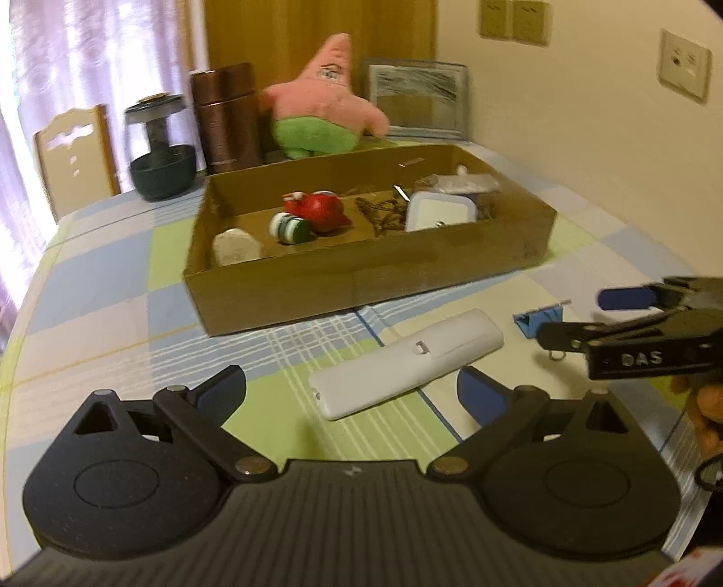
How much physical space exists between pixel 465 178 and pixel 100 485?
0.38 m

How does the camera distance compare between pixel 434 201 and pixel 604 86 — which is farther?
pixel 604 86

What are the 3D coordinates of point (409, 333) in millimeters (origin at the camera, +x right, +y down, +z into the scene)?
(45, 36, 259)

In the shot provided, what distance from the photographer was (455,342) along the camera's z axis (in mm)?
227

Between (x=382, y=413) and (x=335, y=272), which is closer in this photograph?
(x=382, y=413)

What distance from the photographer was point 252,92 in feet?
1.49

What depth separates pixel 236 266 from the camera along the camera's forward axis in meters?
0.22

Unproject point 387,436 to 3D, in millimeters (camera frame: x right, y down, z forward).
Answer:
(22, 93, 194)

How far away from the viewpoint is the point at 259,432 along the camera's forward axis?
0.20m

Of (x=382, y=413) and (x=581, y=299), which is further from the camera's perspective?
(x=581, y=299)

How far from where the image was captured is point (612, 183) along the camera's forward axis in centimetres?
40.4

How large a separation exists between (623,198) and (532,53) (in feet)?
0.98

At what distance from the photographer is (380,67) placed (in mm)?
576

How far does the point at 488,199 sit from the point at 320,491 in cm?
35.9

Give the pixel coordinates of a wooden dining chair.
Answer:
[75, 153]

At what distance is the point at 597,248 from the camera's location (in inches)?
13.66

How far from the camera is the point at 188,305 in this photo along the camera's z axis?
0.934 feet

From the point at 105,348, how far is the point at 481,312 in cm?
32.3
